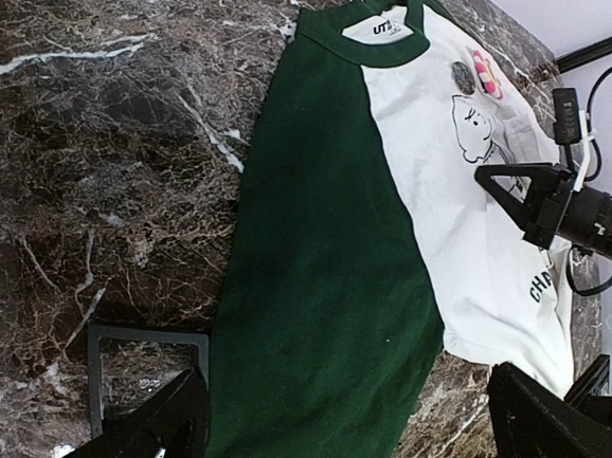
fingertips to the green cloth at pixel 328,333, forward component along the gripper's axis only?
The green cloth at pixel 328,333 lies ahead of the gripper tips, along the gripper axis, by 12.5 cm.

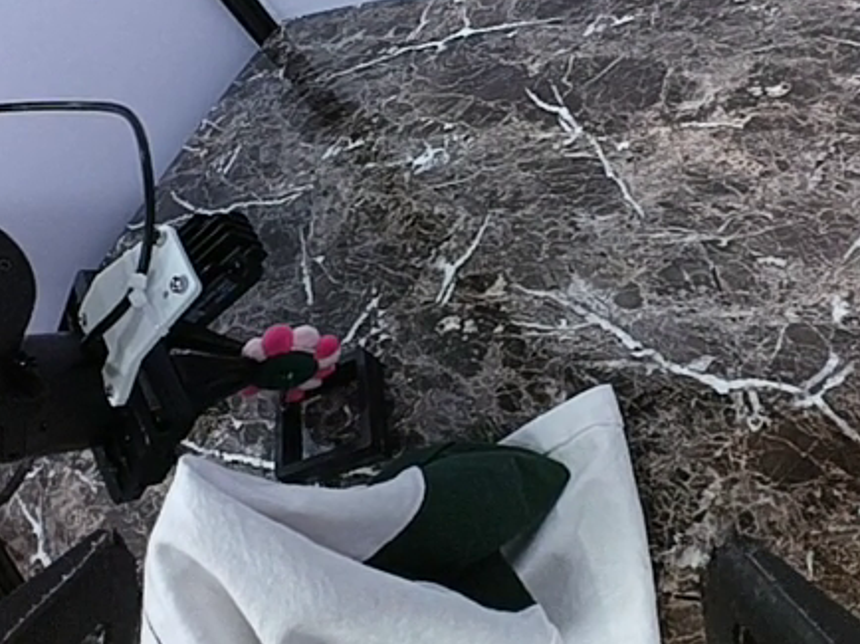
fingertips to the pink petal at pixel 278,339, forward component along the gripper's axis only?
The pink petal at pixel 278,339 lies ahead of the gripper tips, along the gripper axis, by 24.2 cm.

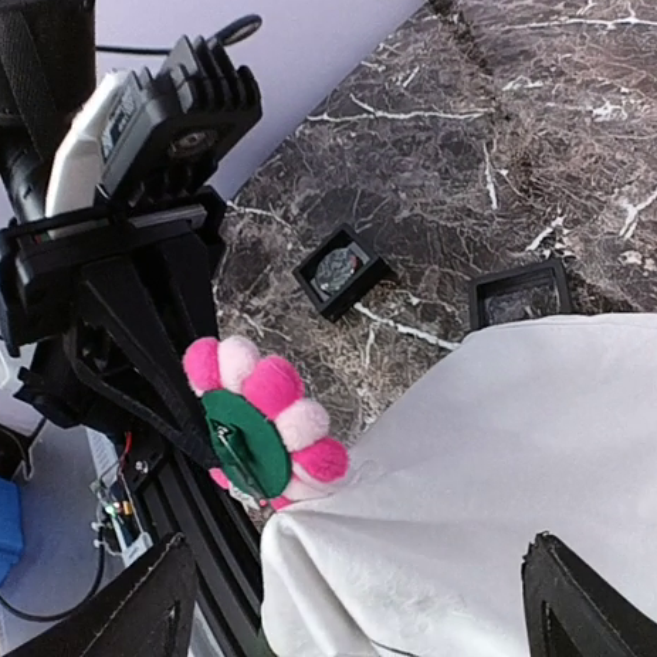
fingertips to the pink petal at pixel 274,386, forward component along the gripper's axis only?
The pink petal at pixel 274,386 lies ahead of the gripper tips, along the gripper axis, by 5.5 cm.

